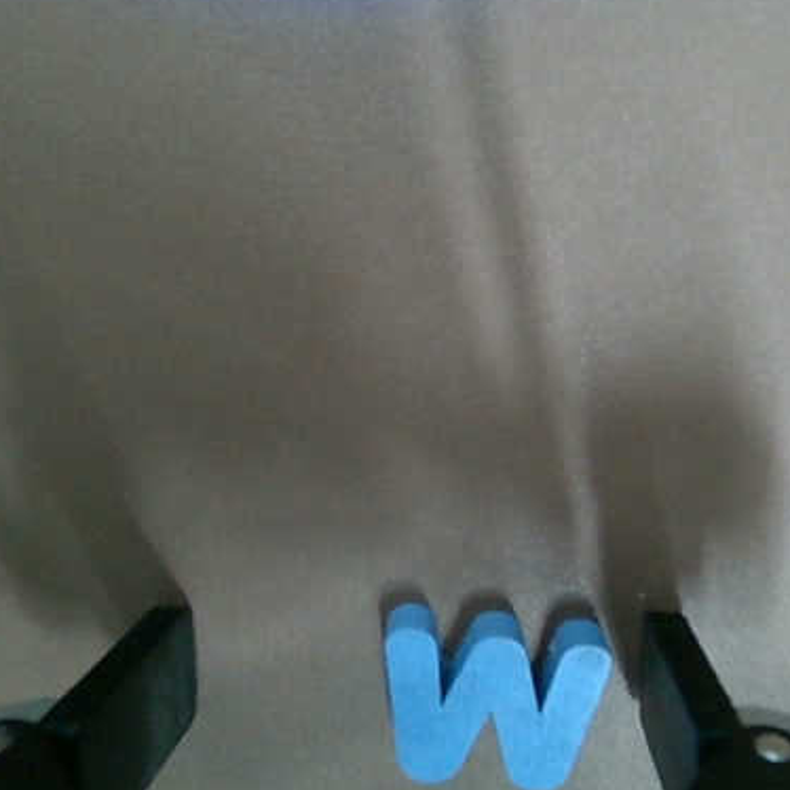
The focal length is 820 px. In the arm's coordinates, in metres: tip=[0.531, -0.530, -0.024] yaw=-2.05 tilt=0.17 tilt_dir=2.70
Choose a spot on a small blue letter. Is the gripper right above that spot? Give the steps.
Small blue letter: at (442, 698)
Spot straight below the gripper: (418, 658)
Offset right in the picture ≈ 0.006 m
Offset up in the picture ≈ 0.008 m (measured parallel to the ground, though from here the point appears below the landing spot)
Picture right, in the arm's axes = (cos(yaw), sin(yaw)) = (cos(-2.05), sin(-2.05)) = (-0.461, -0.887)
Picture up, in the arm's axes = (-sin(yaw), cos(yaw)) = (0.887, -0.461)
Move = offset right * picture right + offset up * picture up = 0.006 * (-0.461, -0.887) + 0.008 * (0.887, -0.461) = (0.004, -0.009) m
Goal = tip + move = (0.531, -0.530) + (0.004, -0.009) = (0.535, -0.539) m
Distance to move = sqrt(0.004^2 + (-0.009)^2) = 0.010 m
Lined up (within 0.02 m)? 0.010 < 0.02, so yes
